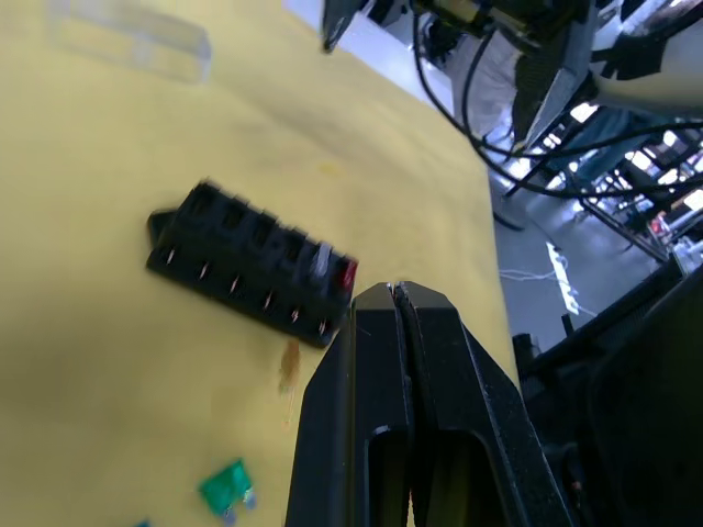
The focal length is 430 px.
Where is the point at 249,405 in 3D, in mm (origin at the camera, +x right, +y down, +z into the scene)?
(-43, 60, 178)

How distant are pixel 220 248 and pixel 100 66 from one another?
16.2 cm

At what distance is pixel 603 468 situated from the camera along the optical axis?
0.955 feet

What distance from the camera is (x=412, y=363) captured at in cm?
6.9

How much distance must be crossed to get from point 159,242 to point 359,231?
137mm

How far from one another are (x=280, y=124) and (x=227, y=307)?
171 mm

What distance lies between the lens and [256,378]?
0.619 feet

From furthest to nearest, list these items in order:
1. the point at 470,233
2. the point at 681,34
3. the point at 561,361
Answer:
the point at 561,361
the point at 470,233
the point at 681,34

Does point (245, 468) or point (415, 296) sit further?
point (245, 468)

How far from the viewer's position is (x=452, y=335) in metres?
0.071

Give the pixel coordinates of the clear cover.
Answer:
(127,38)

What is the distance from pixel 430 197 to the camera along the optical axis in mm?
378

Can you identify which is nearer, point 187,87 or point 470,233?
point 187,87

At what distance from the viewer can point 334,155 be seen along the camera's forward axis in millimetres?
335

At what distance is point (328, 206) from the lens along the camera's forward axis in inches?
11.47

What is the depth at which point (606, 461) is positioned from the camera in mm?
290

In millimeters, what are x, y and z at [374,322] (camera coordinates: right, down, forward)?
(3, 10, 73)

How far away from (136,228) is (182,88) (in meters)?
0.133
